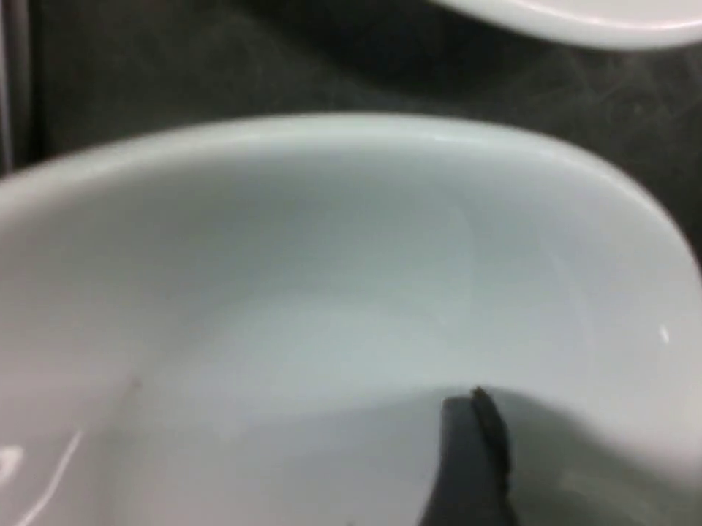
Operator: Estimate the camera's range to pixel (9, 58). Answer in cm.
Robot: roughly 10.0 cm
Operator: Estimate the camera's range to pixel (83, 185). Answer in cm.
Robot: roughly 8.5 cm
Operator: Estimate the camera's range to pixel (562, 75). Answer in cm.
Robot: roughly 11.5 cm
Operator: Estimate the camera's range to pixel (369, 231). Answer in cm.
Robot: roughly 10.0 cm
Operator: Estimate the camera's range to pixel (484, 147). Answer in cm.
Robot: roughly 9.3 cm
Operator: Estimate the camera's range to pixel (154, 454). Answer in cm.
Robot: roughly 11.3 cm
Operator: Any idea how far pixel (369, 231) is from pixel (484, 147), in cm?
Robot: roughly 2.1 cm
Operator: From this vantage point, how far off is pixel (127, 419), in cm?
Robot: roughly 11.1 cm
